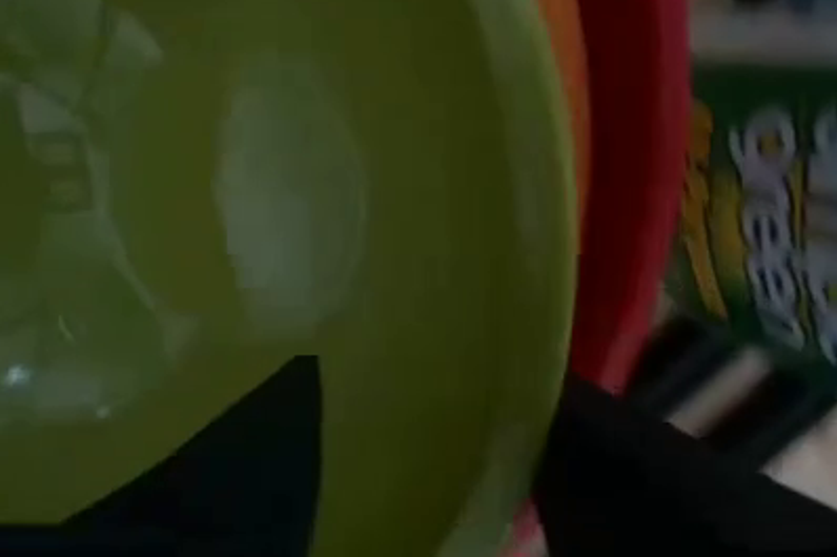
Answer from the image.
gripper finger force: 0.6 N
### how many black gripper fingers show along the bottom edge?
Two

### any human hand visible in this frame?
No, there's no human hand in view.

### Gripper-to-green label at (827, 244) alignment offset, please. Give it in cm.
That's 9.7cm right and 0.7cm up.

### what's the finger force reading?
0.6 N

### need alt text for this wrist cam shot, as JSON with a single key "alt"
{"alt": "Dim close-up of a shiny green bowl with orange and red rims behind it, next to a green printed package"}

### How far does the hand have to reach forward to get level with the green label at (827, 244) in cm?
Around 5.0cm to go.

